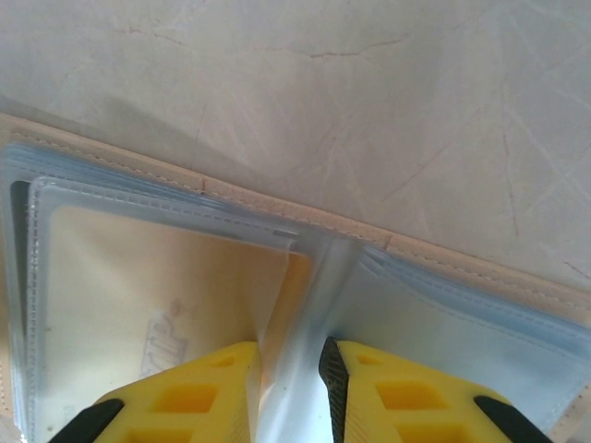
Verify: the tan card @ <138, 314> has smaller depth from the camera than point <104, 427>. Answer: no
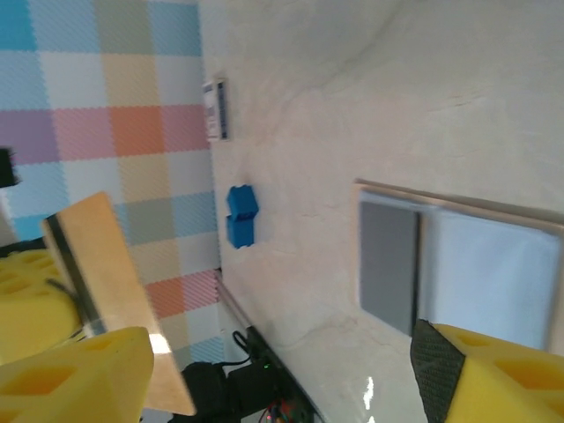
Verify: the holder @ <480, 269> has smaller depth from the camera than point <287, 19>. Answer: yes
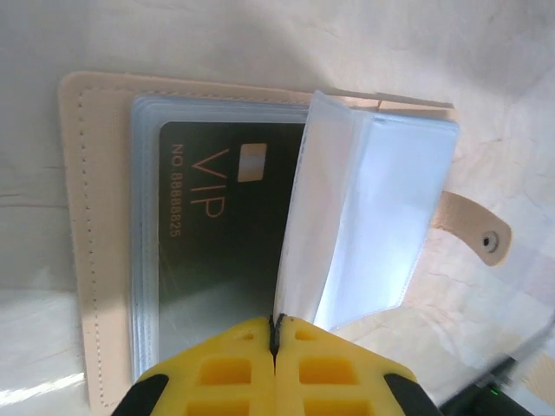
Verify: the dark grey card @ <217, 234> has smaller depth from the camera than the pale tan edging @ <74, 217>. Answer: no
